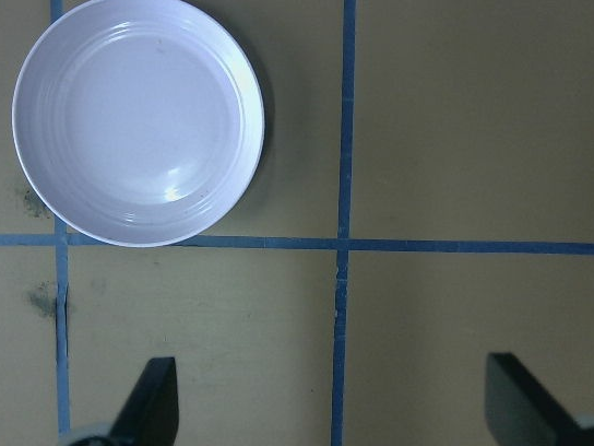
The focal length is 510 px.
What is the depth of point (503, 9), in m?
0.41
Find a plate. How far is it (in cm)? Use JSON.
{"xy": [138, 104], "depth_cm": 41.9}
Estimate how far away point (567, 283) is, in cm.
43.3
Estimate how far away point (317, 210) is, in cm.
42.9
